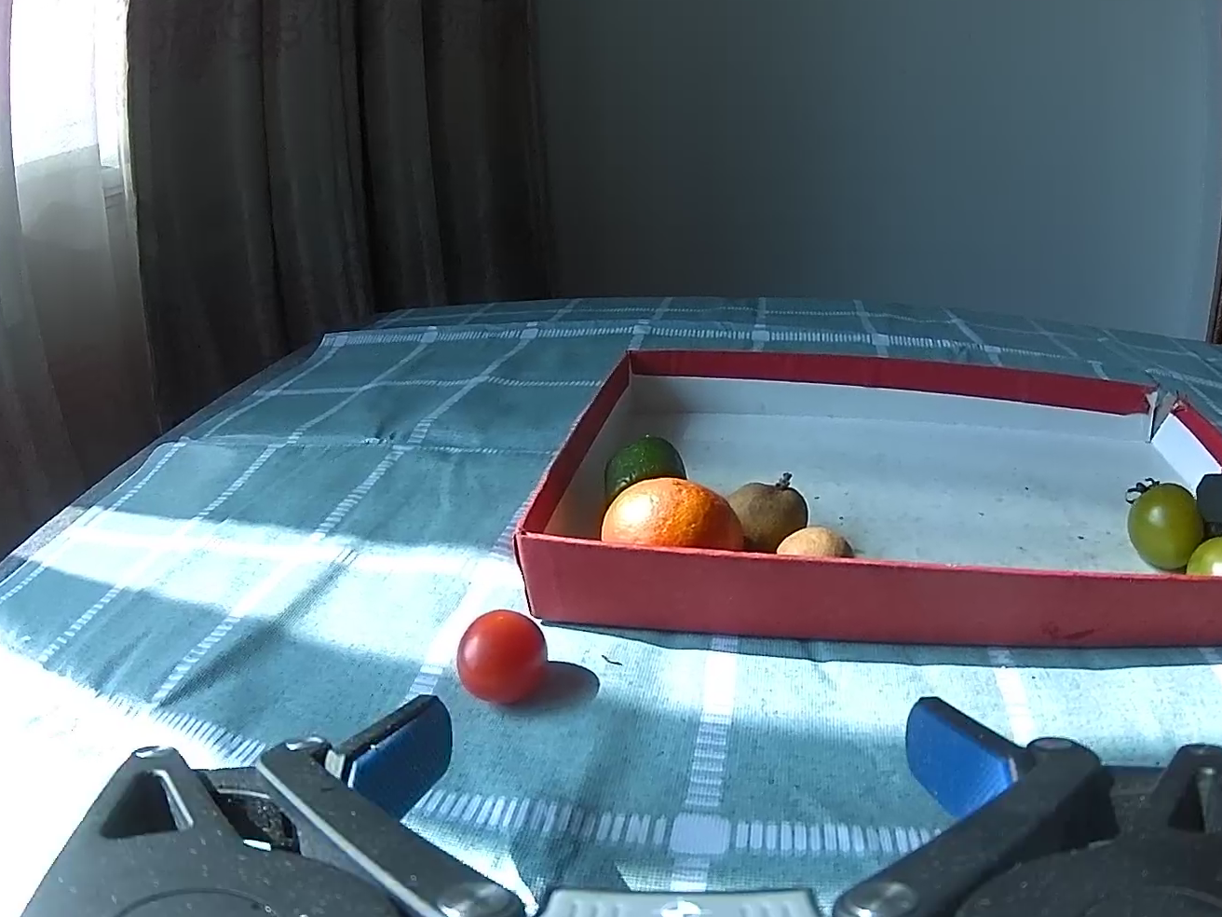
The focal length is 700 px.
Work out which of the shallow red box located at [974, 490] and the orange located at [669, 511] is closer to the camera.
orange

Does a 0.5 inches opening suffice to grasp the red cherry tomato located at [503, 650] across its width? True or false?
False

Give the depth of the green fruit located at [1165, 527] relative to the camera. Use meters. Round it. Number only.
0.22

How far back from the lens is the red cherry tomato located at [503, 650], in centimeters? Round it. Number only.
19

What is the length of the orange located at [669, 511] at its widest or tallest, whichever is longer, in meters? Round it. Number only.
0.04

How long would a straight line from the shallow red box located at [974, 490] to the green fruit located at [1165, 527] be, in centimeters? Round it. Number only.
9

